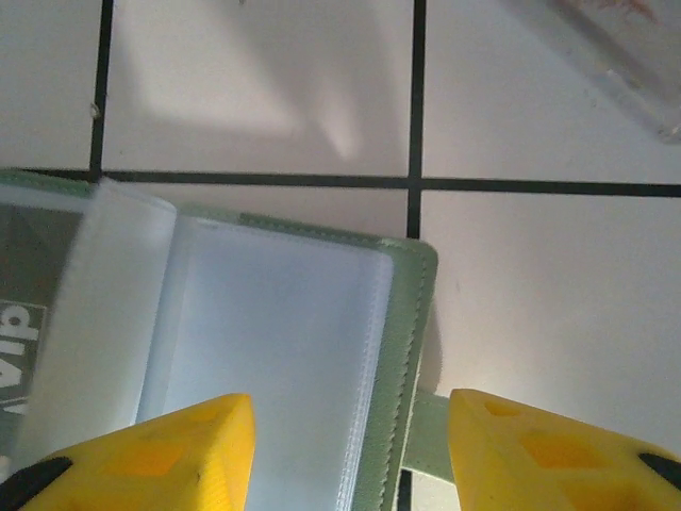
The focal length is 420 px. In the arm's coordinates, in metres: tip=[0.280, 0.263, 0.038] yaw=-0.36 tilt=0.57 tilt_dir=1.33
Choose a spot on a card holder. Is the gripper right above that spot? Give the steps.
Card holder: pixel (410, 319)
Spot straight below the gripper: (356, 390)
Gap right in the picture ≈ 0.016 m
Gap up in the picture ≈ 0.020 m
Picture right, in the arm's axes = (cos(yaw), sin(yaw)) = (cos(-0.36), sin(-0.36)) = (0.936, -0.352)
Picture up, in the arm's axes = (-sin(yaw), cos(yaw)) = (0.352, 0.936)
Move = gap right × picture right + gap up × picture up = 0.016 × (0.936, -0.352) + 0.020 × (0.352, 0.936) = (0.022, 0.013) m
Goal = tip + move = (0.280, 0.263) + (0.022, 0.013) = (0.302, 0.276) m
Distance to move = √(0.022² + 0.013²) = 0.026 m
Lined up (within 0.02 m)? 0.026 ≥ 0.02, so no
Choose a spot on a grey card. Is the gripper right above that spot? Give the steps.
Grey card: pixel (21, 341)
Spot straight below the gripper: (356, 390)
Gap right in the picture ≈ -0.095 m
Gap up in the picture ≈ 0.016 m
Picture right, in the arm's axes = (cos(yaw), sin(yaw)) = (cos(-0.36), sin(-0.36)) = (0.936, -0.352)
Picture up, in the arm's axes = (-sin(yaw), cos(yaw)) = (0.352, 0.936)
Move = gap right × picture right + gap up × picture up = -0.095 × (0.936, -0.352) + 0.016 × (0.352, 0.936) = (-0.083, 0.048) m
Goal = tip + move = (0.280, 0.263) + (-0.083, 0.048) = (0.197, 0.311) m
Distance to move = √((-0.083)² + 0.048²) = 0.096 m
Lined up (within 0.02 m)? 0.096 ≥ 0.02, so no
